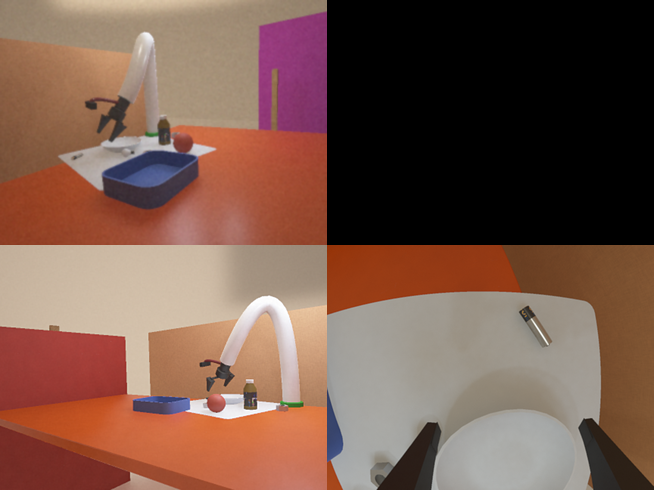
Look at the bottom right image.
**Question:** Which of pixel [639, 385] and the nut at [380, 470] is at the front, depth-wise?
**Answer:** the nut at [380, 470]

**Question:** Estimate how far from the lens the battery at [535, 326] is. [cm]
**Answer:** approx. 17.4 centimetres

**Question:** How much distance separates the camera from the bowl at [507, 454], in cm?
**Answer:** approx. 17.8 centimetres

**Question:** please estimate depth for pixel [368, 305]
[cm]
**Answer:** approx. 16.3 centimetres

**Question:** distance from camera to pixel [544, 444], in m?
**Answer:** approx. 0.179 metres

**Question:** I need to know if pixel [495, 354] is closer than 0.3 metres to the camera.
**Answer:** yep

